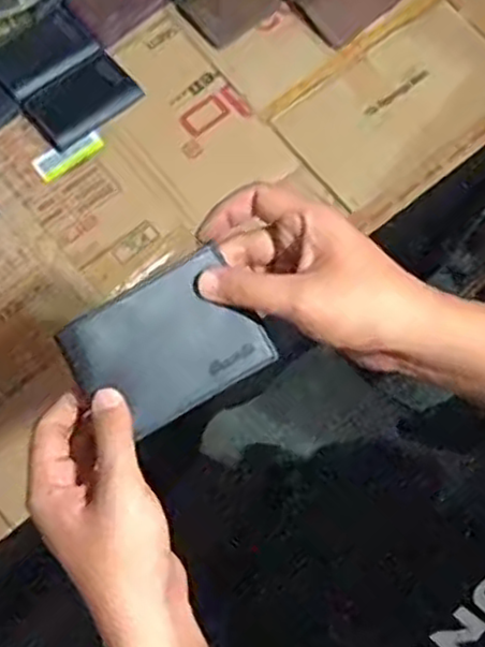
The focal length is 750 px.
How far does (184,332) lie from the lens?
1.507ft

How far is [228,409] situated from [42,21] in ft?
2.38

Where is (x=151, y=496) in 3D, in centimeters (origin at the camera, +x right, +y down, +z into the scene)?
(-5.1, 9.5, 41.0)

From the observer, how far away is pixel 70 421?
45.5 centimetres

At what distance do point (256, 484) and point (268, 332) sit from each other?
9.2cm

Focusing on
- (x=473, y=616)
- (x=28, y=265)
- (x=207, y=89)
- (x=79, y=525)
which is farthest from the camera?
(x=207, y=89)

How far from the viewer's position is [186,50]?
1.01 metres

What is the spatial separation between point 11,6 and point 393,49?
523mm

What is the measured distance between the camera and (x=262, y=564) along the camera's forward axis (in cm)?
42.1

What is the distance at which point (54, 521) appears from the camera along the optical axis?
40.5 centimetres

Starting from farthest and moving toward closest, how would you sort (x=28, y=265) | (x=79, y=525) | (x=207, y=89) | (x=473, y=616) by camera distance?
1. (x=207, y=89)
2. (x=28, y=265)
3. (x=79, y=525)
4. (x=473, y=616)

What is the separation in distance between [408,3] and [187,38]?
0.992ft

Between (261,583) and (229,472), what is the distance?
64 millimetres

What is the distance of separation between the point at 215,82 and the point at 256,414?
664mm

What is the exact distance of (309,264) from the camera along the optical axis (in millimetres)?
444

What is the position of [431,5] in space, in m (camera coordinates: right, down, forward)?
(0.253, -0.431, 1.065)

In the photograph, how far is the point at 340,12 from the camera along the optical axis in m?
1.04

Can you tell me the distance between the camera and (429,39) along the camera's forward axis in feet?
3.44

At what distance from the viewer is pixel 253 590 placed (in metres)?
0.42

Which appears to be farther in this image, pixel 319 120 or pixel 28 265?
pixel 319 120

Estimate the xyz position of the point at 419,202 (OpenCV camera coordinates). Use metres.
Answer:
(0.226, -0.157, 1.013)

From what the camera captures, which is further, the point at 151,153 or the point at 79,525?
the point at 151,153

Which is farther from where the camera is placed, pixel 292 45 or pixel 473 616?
pixel 292 45
